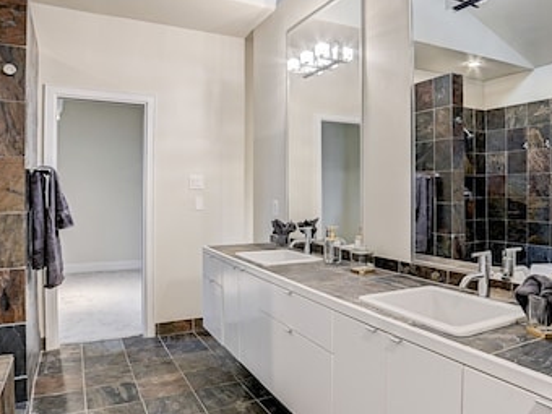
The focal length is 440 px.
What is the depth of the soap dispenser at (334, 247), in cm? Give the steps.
Edge pixels: (334, 225), (331, 264)
Real size ≈ 23.7 cm
Apparent size = √((334 − 331)² + (264 − 225)²) = 39 px
Depth = focal length × real size / apparent size = 440 × 23.7 / 39 = 267.4 cm
